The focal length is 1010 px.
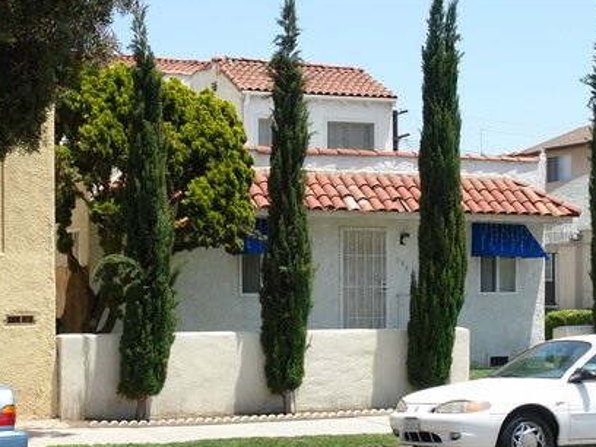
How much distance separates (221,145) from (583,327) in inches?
296

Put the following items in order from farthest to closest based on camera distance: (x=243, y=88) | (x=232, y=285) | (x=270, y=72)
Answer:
1. (x=243, y=88)
2. (x=232, y=285)
3. (x=270, y=72)

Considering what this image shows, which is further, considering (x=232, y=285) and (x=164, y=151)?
(x=232, y=285)

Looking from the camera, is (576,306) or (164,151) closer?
(164,151)

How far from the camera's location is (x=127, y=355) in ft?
46.9

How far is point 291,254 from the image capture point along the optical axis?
50.7ft

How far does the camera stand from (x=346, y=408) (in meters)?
15.9

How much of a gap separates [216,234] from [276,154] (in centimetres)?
187

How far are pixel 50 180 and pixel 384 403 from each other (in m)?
6.29

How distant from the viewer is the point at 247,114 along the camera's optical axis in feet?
89.6

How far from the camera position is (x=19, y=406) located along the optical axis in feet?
45.5

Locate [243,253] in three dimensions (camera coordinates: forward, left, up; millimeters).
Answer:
(18903, 1024, -560)

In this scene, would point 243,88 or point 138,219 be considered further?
point 243,88

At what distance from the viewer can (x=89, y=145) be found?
16.0 metres

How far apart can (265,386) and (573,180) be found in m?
24.3

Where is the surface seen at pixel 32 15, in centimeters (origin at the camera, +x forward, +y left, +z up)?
(1087, 286, 225)

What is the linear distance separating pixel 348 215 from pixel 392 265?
183 cm

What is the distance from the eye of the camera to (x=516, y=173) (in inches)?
871

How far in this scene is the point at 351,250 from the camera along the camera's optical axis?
2008 centimetres

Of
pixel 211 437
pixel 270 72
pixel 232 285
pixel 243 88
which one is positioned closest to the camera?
pixel 211 437

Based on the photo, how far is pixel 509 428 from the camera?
10.9 metres

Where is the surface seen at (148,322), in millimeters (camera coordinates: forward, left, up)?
(14405, 2143, -1411)

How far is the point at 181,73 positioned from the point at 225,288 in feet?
45.0
